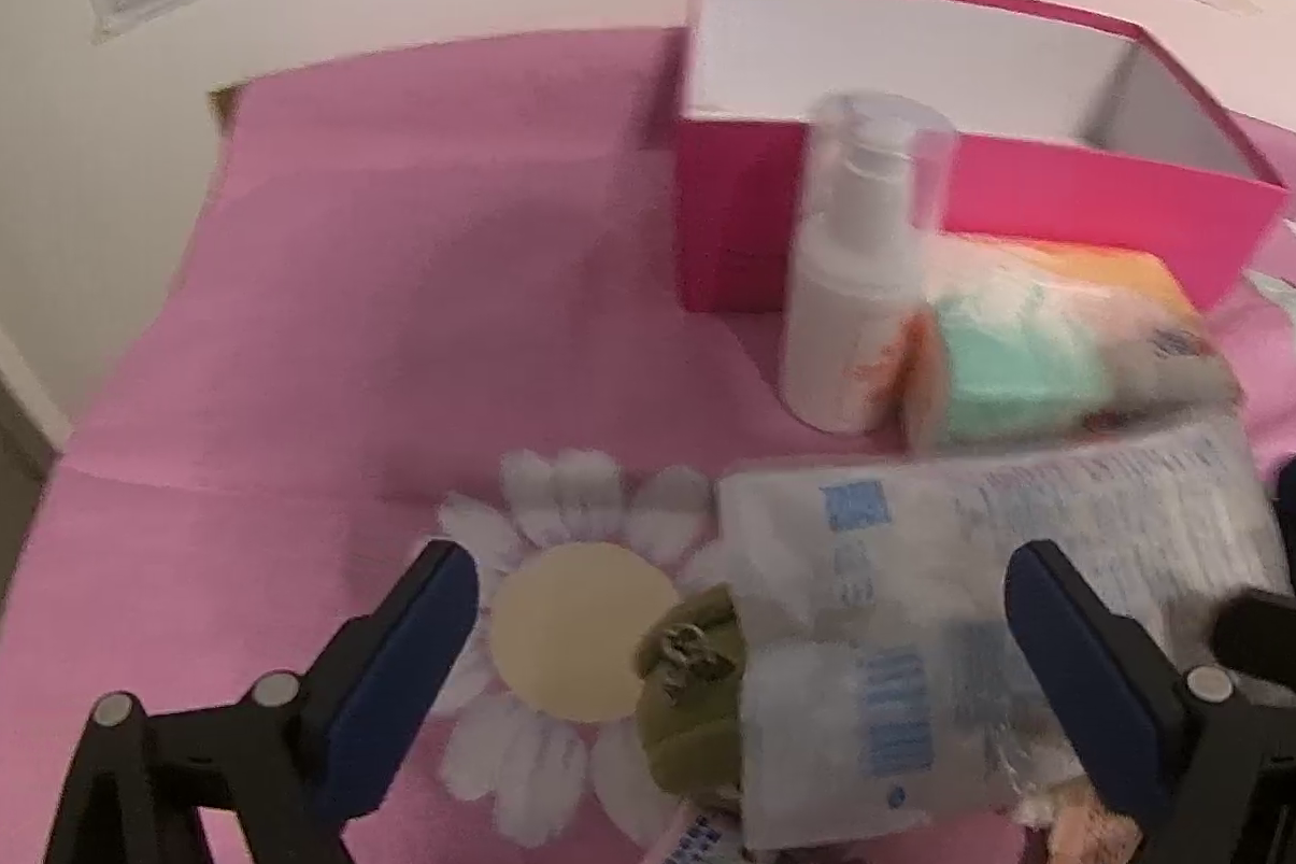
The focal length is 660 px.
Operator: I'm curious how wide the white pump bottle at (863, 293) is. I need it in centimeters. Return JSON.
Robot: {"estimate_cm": 4.4}
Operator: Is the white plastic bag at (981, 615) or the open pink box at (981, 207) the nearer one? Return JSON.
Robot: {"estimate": "white plastic bag"}
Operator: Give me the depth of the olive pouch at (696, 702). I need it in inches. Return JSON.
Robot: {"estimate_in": 4.8}
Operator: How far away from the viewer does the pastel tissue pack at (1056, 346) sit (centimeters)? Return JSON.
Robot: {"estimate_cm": 19.5}
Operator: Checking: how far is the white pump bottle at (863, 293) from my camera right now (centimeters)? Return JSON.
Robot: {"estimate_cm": 19.4}
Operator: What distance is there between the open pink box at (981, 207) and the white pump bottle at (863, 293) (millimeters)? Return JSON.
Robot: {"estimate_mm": 77}
